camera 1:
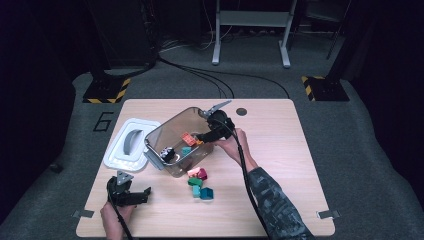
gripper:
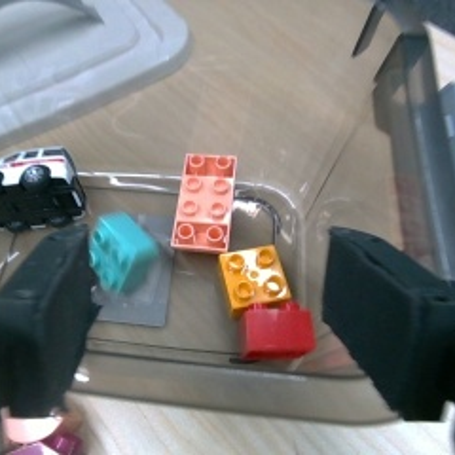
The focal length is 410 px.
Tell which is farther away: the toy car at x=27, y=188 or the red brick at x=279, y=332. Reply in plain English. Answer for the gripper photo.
Out of the toy car at x=27, y=188 and the red brick at x=279, y=332, the one further from the camera is the toy car.
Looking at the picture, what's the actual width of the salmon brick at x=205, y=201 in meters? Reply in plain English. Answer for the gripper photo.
The breadth of the salmon brick at x=205, y=201 is about 0.031m.
